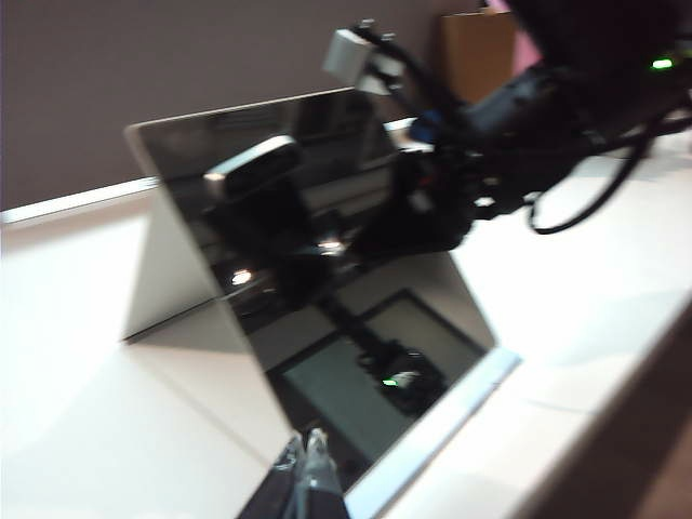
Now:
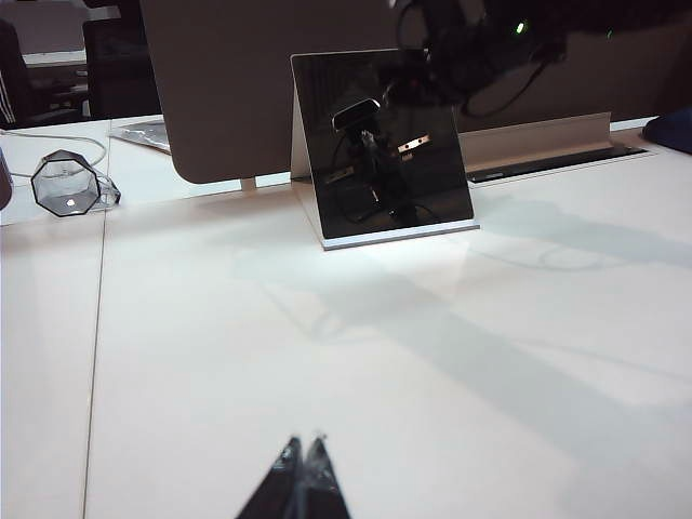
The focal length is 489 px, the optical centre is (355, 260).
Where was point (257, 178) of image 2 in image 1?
[13, 211]
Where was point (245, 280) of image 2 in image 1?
out of view
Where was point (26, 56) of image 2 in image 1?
out of view
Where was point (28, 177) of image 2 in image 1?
out of view
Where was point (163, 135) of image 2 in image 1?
out of view
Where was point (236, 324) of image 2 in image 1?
out of view
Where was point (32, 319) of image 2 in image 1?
out of view
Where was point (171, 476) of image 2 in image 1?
out of view
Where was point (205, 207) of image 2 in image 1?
out of view
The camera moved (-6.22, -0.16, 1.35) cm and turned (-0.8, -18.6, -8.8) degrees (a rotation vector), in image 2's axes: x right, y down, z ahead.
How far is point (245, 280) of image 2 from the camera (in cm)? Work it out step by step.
Same point in image 1: out of view, so can't triangulate
Depth ~ 50.0 cm
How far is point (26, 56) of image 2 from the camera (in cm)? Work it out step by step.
Same point in image 1: out of view, so can't triangulate
Depth ~ 302.3 cm
